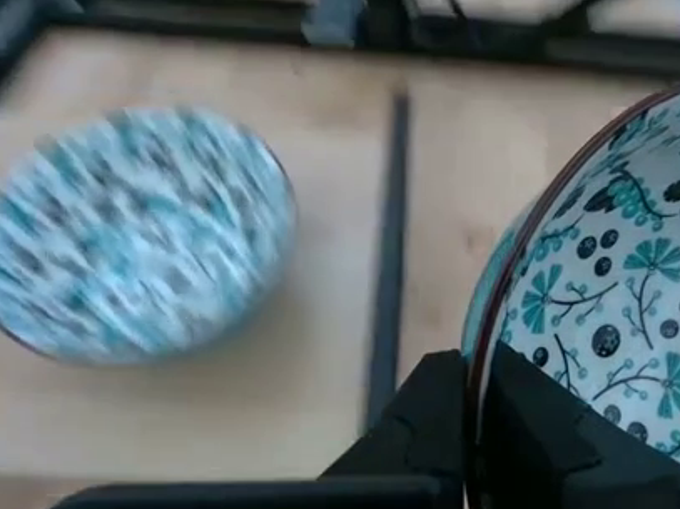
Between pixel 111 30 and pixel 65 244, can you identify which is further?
pixel 111 30

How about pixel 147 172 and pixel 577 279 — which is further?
pixel 147 172

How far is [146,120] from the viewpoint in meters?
0.25

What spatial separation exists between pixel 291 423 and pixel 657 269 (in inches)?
6.16

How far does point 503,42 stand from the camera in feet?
1.86

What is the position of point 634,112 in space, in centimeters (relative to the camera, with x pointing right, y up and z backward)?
(5.5, 2.7, -9.5)

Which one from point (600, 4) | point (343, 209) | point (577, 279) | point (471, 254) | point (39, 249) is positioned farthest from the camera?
point (600, 4)

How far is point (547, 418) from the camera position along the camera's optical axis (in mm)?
68

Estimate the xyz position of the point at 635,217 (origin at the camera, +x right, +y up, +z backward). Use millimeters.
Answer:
(78, 10, -134)

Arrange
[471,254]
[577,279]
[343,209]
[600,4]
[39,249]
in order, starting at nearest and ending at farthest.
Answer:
[577,279], [39,249], [343,209], [471,254], [600,4]

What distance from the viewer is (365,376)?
0.24 m

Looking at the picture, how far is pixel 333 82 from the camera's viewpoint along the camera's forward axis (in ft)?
1.89

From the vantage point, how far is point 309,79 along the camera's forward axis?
1.900ft

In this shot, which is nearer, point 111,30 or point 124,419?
point 124,419

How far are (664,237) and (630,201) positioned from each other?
1.8 cm

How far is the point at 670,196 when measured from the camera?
0.13 m

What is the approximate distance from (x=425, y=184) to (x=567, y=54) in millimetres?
240

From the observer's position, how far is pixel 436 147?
517 mm

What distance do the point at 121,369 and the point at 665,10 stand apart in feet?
2.26

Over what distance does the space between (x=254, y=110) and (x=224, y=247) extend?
1.140 feet

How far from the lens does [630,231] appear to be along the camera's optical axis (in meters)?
0.14

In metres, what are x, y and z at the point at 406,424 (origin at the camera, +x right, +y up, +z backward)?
(0.009, -0.022, -0.070)

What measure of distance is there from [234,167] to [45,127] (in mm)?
151
